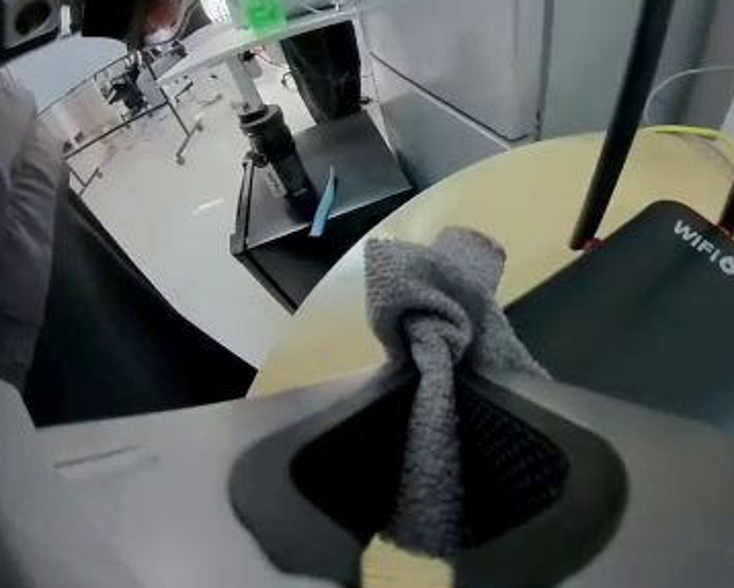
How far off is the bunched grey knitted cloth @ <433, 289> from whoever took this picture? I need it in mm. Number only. 108
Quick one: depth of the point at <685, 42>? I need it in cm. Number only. 22.4
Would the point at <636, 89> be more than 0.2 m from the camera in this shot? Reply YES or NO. NO.
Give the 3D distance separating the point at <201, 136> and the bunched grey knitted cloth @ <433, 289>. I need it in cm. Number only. 299.4
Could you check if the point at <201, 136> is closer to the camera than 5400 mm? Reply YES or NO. YES.
